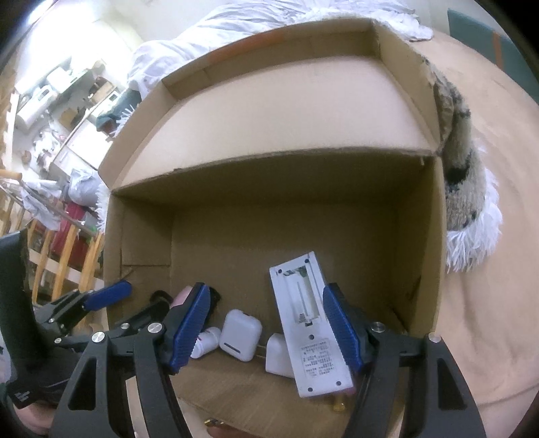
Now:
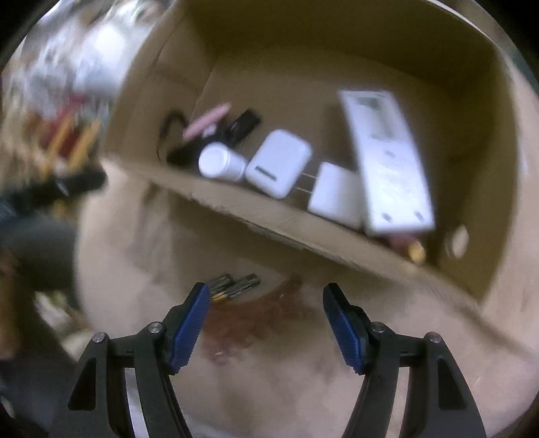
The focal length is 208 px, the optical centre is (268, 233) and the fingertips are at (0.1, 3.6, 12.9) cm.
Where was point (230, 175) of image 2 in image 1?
[208, 350]
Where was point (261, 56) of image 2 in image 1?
[204, 227]
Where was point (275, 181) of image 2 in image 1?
[239, 352]
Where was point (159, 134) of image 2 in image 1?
[149, 313]
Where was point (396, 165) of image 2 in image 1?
[317, 346]
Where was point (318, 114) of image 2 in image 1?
[262, 285]
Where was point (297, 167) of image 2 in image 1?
[253, 341]
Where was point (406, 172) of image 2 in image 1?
[326, 351]
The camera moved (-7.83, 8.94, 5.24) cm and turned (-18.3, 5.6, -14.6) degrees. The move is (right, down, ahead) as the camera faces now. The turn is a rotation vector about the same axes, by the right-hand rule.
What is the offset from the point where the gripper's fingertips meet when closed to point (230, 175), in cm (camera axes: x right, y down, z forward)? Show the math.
Match in image 1: (208, 350)
Lens distortion: too large to triangulate
Depth by eye: about 16.0 cm
Right of the camera: about -3.0 cm
Down from the camera: about -4.6 cm
Offset = (right, down, depth) - fingertips = (-3.0, -4.6, 16.0) - (0.1, 3.6, 12.9) = (-3.1, -8.2, 3.1) cm
Would the fingertips close on that exact spot? no
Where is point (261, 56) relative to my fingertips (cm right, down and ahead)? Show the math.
Match in image 1: (204, 227)
Lens distortion: too large to triangulate
Depth by eye: about 17.1 cm
Right of the camera: about -0.7 cm
Down from the camera: about -20.1 cm
Offset = (right, down, depth) - fingertips = (-0.7, -20.1, 17.1) - (0.1, 3.6, 12.9) = (-0.8, -23.7, 4.2) cm
Would the fingertips close on that exact spot? no
